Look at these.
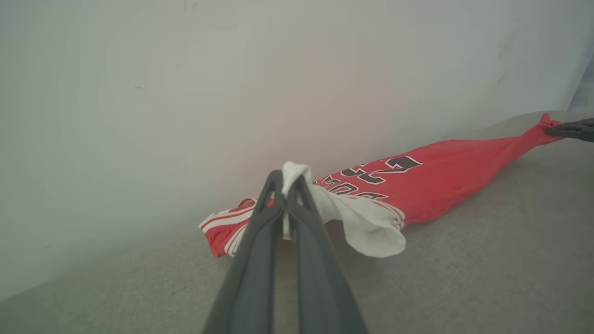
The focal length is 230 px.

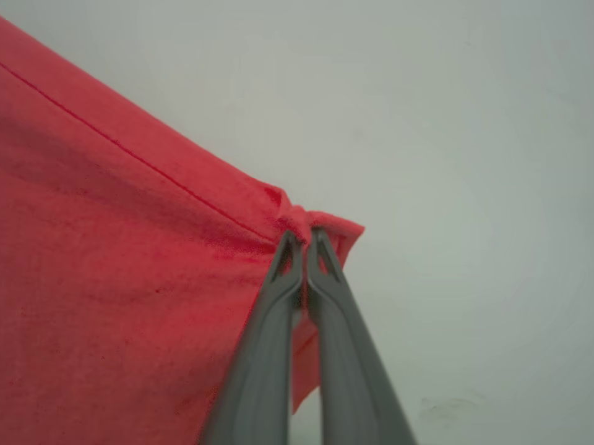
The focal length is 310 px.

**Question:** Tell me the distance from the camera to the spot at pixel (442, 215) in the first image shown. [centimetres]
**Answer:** 24.1

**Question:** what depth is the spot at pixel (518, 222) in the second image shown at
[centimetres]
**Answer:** 33.1

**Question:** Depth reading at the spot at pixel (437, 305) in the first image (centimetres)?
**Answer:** 16.6

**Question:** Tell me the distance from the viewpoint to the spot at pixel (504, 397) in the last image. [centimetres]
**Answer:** 43.3

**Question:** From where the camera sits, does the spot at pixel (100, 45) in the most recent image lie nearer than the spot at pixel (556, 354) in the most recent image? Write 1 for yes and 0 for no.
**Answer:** 1

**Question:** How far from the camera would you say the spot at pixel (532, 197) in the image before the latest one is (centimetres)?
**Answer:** 24.2

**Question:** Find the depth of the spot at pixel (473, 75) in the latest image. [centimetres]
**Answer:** 29.1

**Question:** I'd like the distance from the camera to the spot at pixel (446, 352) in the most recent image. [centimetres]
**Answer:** 41.5

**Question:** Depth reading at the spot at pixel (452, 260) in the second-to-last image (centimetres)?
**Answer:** 19.5

